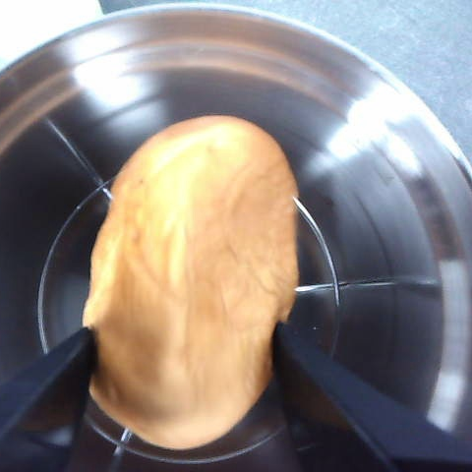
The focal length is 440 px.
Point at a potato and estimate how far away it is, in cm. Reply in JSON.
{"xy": [194, 280], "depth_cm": 10.2}
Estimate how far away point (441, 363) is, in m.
0.120
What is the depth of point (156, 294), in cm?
10.1
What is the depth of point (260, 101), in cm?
13.7
